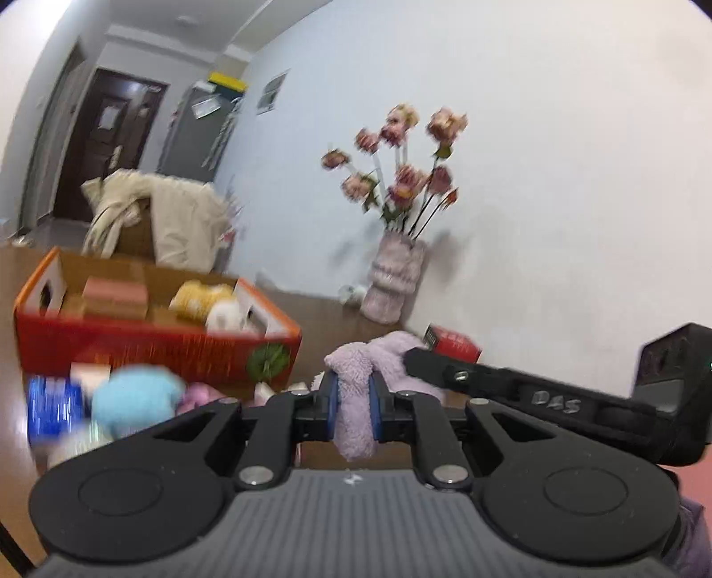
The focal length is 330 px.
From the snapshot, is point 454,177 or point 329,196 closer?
point 454,177

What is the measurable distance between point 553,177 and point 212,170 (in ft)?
9.536

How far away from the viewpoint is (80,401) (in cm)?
19.0

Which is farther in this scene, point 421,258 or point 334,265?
point 334,265

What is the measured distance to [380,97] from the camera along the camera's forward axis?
1141 mm

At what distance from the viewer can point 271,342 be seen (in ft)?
1.181

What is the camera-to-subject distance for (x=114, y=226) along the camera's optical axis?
893 mm

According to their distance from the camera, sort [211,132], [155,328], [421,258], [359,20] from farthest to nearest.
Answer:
[211,132] → [359,20] → [421,258] → [155,328]

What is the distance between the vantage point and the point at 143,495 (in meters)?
0.044

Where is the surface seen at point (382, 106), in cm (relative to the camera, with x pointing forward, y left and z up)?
(112.7, -10.4, 73.2)

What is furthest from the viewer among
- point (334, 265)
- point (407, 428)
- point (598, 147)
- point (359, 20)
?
point (359, 20)

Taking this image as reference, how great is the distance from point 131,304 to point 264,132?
199.0 cm

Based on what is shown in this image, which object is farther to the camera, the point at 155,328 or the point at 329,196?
the point at 329,196

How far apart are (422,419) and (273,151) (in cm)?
203.1

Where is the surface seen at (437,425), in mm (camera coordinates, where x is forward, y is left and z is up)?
(82, -22, -34)

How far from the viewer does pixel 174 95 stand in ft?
11.109

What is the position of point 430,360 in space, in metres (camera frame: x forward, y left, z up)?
(0.150, -0.035, -0.030)

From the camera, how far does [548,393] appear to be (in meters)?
0.117

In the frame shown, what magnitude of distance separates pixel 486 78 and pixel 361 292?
75.9 cm

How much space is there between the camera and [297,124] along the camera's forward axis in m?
1.642

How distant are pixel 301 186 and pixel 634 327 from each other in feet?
4.638

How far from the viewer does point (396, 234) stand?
827 millimetres

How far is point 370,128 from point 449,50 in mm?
438
